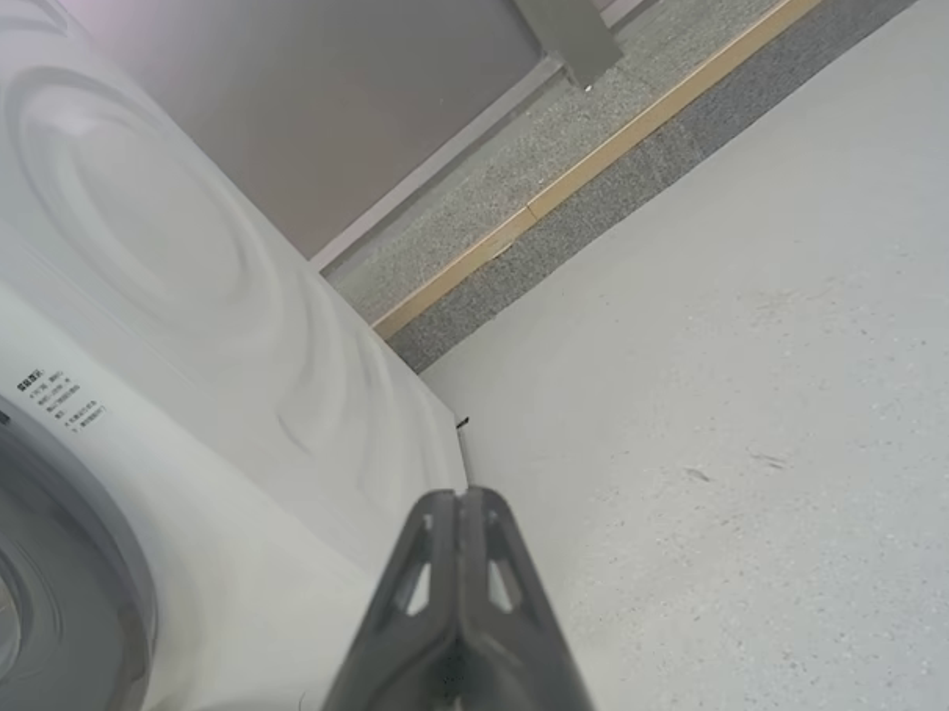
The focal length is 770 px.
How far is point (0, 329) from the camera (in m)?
0.452
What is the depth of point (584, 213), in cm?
111.6
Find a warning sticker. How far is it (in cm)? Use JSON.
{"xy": [47, 387], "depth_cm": 47.5}
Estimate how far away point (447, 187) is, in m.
1.288
